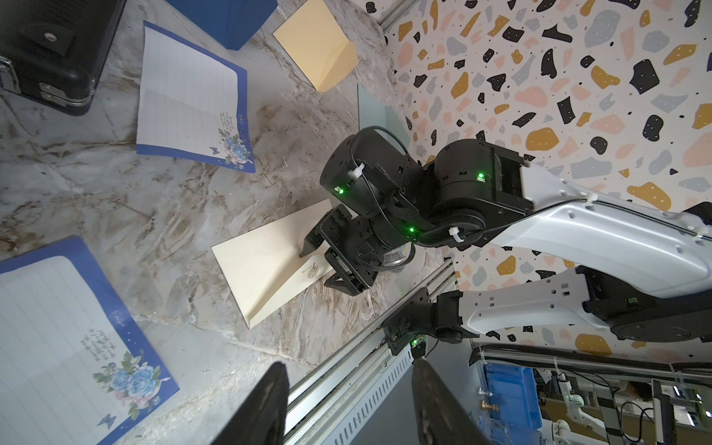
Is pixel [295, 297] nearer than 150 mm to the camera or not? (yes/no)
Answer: no
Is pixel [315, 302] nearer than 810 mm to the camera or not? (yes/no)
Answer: yes
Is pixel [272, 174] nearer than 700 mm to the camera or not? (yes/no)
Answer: yes
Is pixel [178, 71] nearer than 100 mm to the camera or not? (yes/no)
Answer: no
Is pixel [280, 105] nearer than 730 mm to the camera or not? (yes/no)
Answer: yes
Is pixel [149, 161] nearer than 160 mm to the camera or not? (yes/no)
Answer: no
